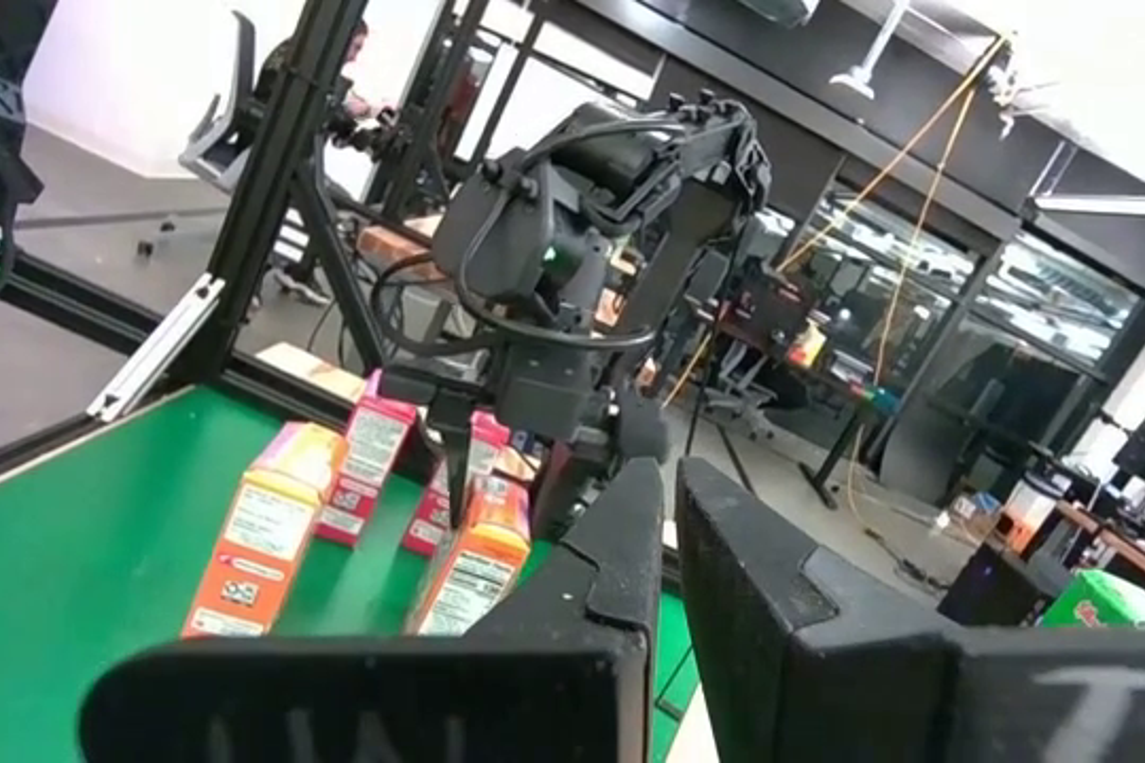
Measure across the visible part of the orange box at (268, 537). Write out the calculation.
True size ≈ 4.3 cm
Edge pixels: (224, 520), (303, 552)
Size in the image = √((303 - 224)² + (552 - 520)²) = 85 px
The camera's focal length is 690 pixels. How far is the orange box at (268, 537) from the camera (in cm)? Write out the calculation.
Depth = focal length × true size / size in the image = 690 × 4.3 / 85 = 34.9 cm
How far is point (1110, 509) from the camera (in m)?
3.478
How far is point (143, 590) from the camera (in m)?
0.406
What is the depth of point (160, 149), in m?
3.467
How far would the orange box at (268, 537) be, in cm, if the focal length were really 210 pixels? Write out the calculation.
Depth = focal length × true size / size in the image = 210 × 4.3 / 85 = 10.6 cm
